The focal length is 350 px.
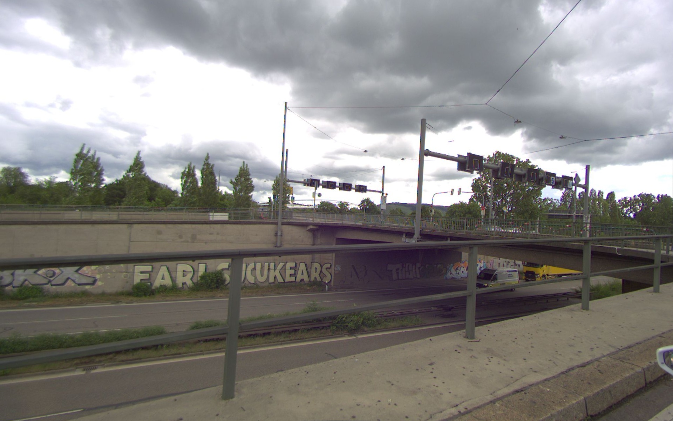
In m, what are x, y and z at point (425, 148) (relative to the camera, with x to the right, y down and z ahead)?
(6.37, -4.52, 25.33)

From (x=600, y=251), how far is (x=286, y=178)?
43.5 metres

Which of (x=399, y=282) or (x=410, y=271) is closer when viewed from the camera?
(x=399, y=282)

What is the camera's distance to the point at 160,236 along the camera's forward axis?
30.1 meters

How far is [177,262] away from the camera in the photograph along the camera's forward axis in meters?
30.7

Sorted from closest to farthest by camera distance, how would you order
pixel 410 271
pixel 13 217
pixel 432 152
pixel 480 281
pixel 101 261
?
pixel 432 152
pixel 101 261
pixel 13 217
pixel 480 281
pixel 410 271

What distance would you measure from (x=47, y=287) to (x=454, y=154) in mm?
32636

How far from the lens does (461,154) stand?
28248mm

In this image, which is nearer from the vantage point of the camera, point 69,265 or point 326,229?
point 69,265

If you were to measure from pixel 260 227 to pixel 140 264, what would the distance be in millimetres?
10755

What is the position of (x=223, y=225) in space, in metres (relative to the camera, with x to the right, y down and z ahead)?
(-10.96, 1.09, 32.71)

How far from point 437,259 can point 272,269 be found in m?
23.9

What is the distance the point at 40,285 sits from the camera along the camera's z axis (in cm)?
2585

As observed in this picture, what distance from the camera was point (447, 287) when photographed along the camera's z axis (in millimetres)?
39609

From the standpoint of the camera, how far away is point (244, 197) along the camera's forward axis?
44.1 m

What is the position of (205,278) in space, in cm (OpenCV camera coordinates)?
(-1209, 570, 3122)

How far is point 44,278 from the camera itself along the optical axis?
26095 millimetres

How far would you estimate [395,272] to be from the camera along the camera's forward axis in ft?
142

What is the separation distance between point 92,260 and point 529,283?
160 feet

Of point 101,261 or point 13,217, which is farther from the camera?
point 13,217

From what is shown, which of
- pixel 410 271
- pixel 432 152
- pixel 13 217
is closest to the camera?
pixel 432 152

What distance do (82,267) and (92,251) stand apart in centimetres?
132

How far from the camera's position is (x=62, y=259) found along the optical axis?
26670mm
